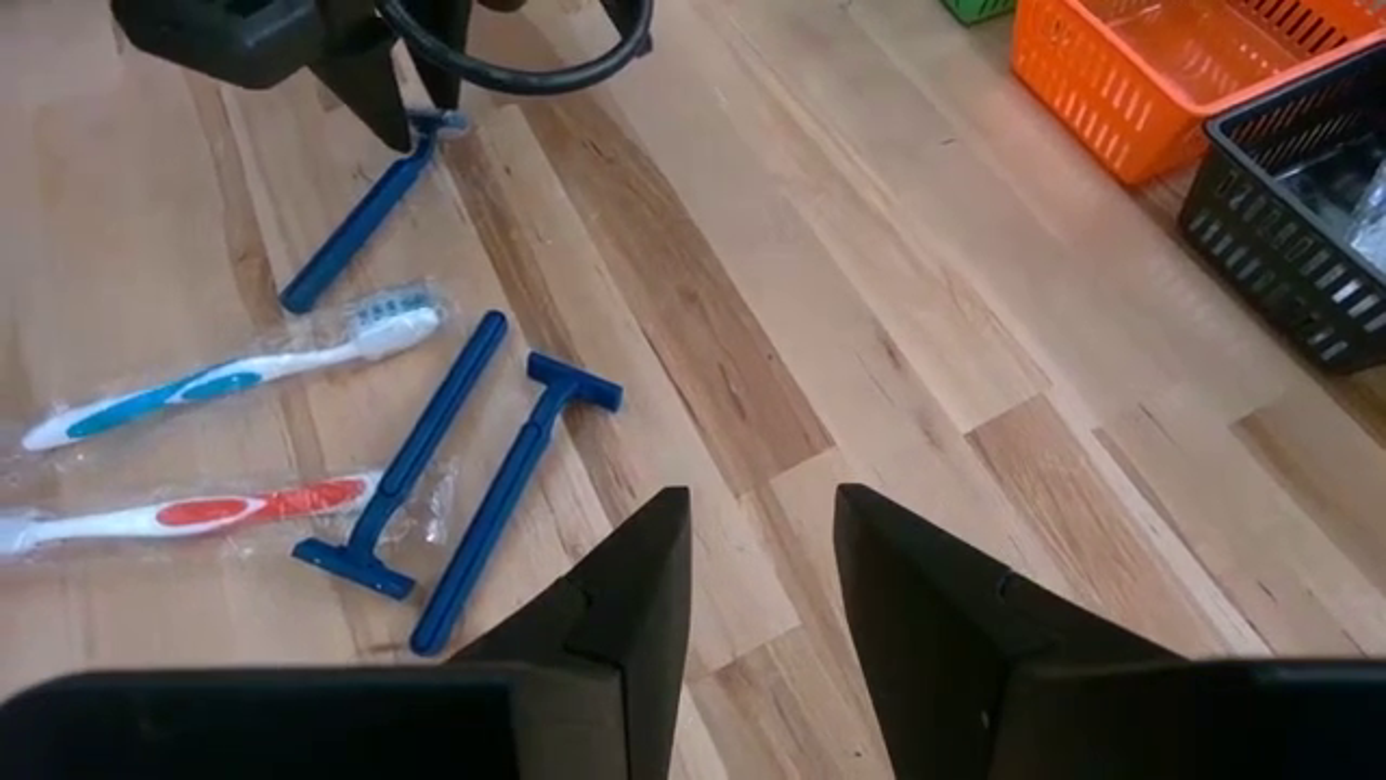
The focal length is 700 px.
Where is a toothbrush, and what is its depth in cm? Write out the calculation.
Position in the image: (397, 317)
Edge pixels: (32, 452), (435, 305)
Size in pixels = √((435 - 32)² + (452 - 305)²) = 429 px
Physical size ≈ 16.4 cm
Distance from the camera = focal length × physical size / size in pixels = 700 × 16.4 / 429 = 26.8 cm
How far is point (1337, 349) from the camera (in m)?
0.258
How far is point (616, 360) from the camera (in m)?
0.284
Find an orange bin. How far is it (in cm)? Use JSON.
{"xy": [1138, 66], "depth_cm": 27.0}
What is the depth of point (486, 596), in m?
0.244
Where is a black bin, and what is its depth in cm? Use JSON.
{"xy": [1296, 152], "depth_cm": 30.2}
